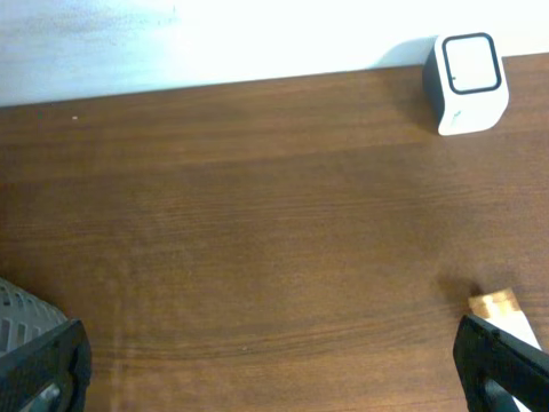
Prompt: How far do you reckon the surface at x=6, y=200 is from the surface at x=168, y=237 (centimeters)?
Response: ~26.2 cm

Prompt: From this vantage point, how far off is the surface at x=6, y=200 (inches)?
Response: ~21.6 in

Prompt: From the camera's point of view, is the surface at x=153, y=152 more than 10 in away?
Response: yes

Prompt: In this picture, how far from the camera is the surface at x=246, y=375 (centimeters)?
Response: ~43.6 cm

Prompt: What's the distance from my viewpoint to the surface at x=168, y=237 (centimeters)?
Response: ~51.1 cm

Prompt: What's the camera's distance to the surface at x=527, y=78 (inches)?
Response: ~23.3 in

